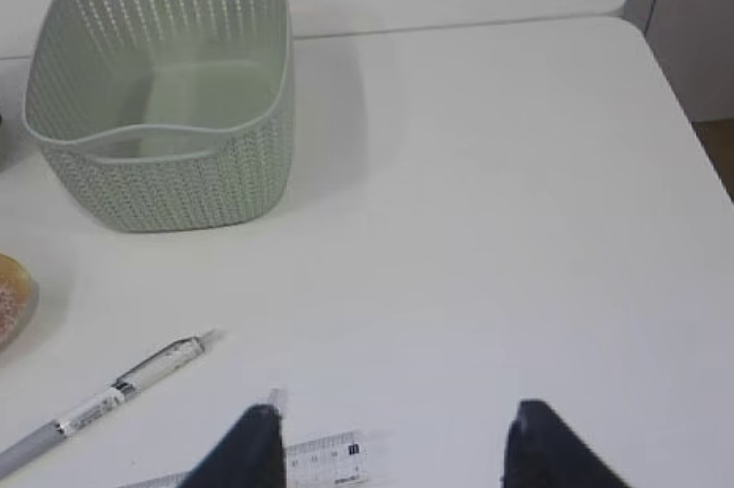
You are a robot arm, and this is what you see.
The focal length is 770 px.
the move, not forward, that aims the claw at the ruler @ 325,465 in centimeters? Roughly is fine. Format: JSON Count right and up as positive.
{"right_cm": -3, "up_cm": -18}
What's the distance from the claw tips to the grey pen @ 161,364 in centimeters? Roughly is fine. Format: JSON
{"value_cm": 34}
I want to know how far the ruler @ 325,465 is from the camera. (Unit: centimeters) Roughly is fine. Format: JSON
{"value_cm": 39}
